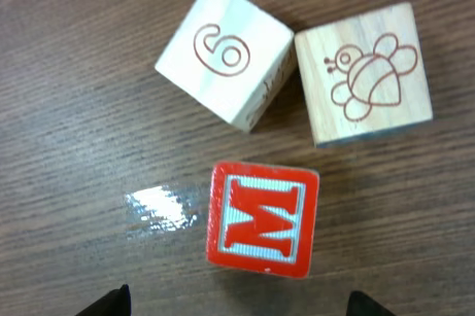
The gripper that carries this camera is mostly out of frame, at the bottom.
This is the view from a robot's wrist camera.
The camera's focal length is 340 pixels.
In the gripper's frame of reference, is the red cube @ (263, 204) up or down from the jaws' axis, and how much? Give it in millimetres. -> Up by 27 millimetres
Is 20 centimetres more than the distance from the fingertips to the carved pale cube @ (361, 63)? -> Yep
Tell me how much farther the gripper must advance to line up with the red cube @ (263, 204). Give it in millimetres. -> About 11 millimetres
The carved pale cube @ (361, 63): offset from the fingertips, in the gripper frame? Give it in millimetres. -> Right by 32 millimetres / up by 64 millimetres / forward by 20 millimetres
